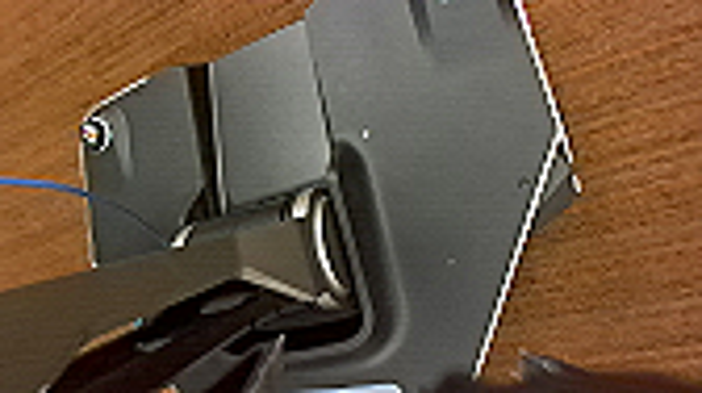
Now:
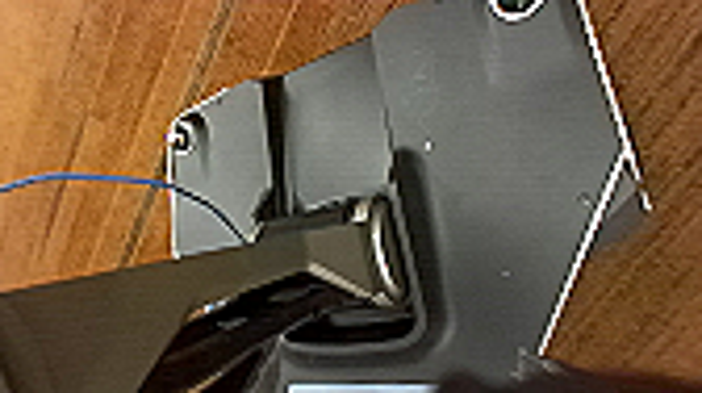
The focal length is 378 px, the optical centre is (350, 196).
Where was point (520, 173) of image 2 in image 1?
[460, 159]
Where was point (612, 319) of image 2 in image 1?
[549, 297]
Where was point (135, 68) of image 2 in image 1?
[38, 56]
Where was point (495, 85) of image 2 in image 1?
[432, 69]
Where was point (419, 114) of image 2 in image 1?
[357, 101]
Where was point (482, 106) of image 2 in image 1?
[421, 91]
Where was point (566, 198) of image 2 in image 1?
[506, 183]
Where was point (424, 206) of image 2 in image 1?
[366, 198]
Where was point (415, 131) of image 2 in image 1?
[353, 119]
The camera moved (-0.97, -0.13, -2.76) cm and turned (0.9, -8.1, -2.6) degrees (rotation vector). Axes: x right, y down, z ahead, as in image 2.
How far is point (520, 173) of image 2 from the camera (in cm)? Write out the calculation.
Same point in image 1: (460, 159)
Lens distortion: small
Without the rotation = (460, 159) rotated by (-0.9, 8.1, 2.6) degrees = (522, 170)
Shift in y = 170 − 173 = -3 px, too small to triangulate
Depth by eye ≈ 39.7 cm
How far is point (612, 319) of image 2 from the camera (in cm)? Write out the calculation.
Same point in image 1: (549, 297)
Lens distortion: small
Without the rotation = (549, 297) rotated by (-0.9, 8.1, 2.6) degrees = (619, 324)
Shift in x = 619 − 612 = 7 px, too small to triangulate
Depth by eye ≈ 58.8 cm
